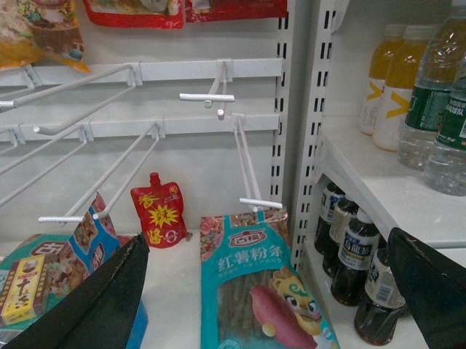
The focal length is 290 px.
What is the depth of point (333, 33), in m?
0.50
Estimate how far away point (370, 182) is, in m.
0.39
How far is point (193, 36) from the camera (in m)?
0.48
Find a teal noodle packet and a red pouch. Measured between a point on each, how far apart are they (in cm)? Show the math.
Teal noodle packet: pixel (258, 305), depth ≈ 45.0 cm
Red pouch: pixel (159, 205), depth ≈ 59.8 cm
Gap across the image ≈ 24.0 cm
Depth gap = 59.8 − 45.0 = 14.8 cm
Total distance = √(gap across the image² + depth gap²) = √(24.0² + 14.8²) = 28.2 cm
